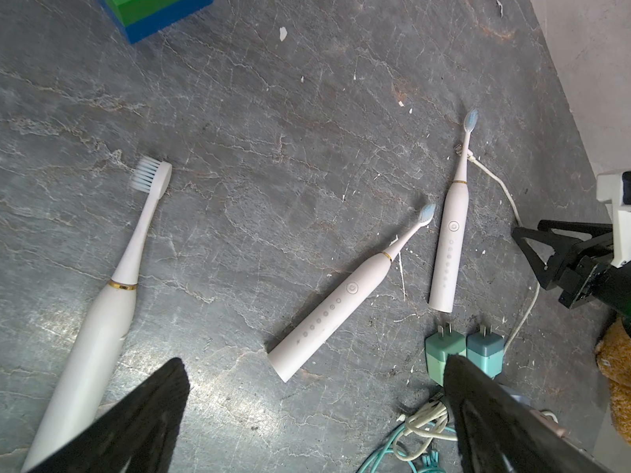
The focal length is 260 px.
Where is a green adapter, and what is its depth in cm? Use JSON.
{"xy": [443, 343], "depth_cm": 29.6}
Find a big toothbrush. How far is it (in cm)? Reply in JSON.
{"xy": [456, 201], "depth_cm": 29.3}
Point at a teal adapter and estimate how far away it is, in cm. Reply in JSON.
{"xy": [485, 343], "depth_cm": 32.7}
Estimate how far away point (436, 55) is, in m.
0.288
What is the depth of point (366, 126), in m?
0.253
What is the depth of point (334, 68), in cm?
23.4
